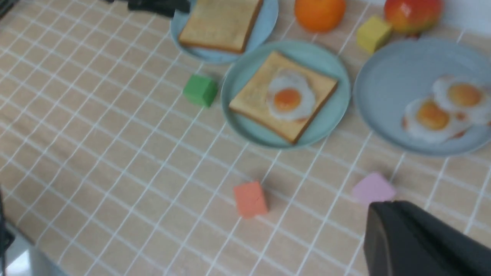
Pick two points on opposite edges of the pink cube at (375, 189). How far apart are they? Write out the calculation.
Actual span ~ 4.0 cm
Opposite edges: (362, 203), (386, 179)
Apparent span = sqrt((386 - 362)**2 + (203 - 179)**2) = 34 px
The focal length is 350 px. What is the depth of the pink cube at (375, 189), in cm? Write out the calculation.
Distance = focal length * actual span / apparent span = 350 * 4.0 / 34 = 41.2 cm
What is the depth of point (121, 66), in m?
0.606
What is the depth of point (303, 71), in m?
0.511
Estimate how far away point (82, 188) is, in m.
0.522
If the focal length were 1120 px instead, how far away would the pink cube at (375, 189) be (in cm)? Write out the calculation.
Distance = focal length * actual span / apparent span = 1120 * 4.0 / 34 = 131.8 cm
